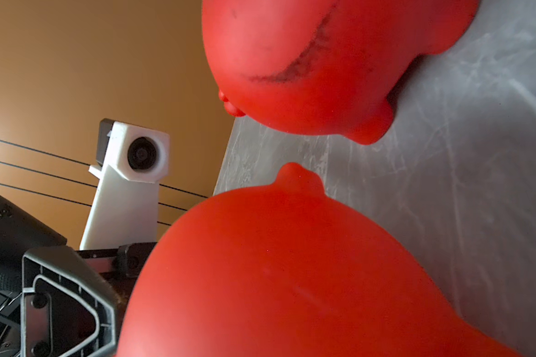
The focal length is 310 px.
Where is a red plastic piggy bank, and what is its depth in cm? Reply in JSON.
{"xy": [316, 27], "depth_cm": 11.2}
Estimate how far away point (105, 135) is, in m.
0.20
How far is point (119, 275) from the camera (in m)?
0.20
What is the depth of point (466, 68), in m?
0.12
